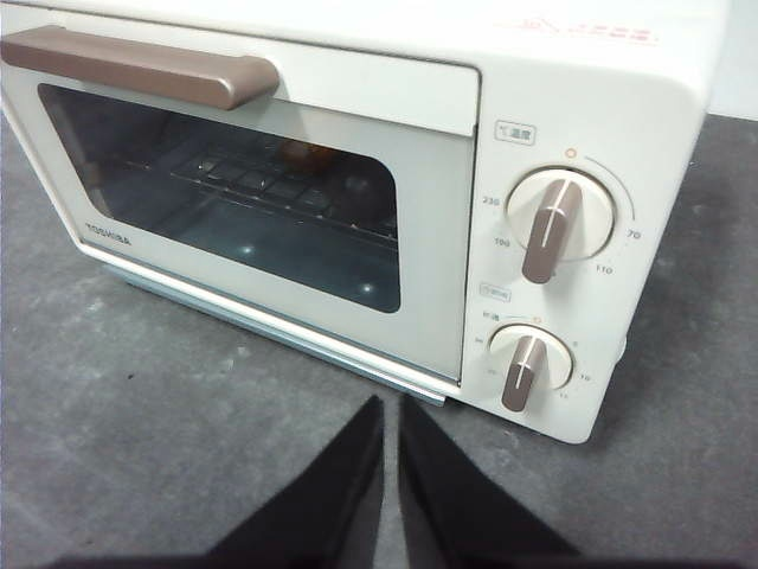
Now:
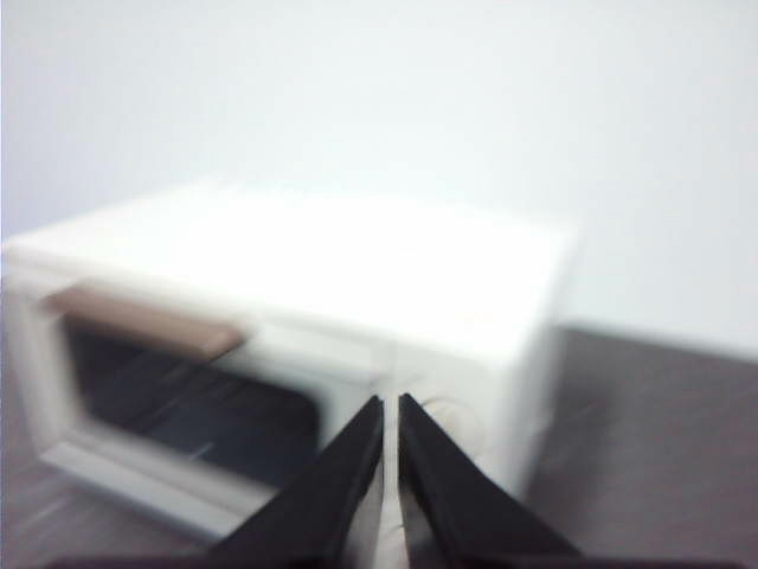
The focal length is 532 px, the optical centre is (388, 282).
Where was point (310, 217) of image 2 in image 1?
out of view
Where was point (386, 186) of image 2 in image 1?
out of view
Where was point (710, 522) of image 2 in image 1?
out of view
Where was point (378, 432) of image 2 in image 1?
on the gripper
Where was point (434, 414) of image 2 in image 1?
[550, 187]
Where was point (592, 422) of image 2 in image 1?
[707, 225]
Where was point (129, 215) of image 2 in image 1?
out of view
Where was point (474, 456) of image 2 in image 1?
[606, 247]
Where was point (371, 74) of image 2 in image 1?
out of view
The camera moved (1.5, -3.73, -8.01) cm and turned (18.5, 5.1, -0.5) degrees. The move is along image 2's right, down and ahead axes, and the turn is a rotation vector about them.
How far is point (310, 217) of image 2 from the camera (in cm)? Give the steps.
Match in image 1: out of view, so can't triangulate
Depth ≈ 42.3 cm
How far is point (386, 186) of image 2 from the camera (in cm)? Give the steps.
Match in image 1: out of view, so can't triangulate
Depth ≈ 71.3 cm
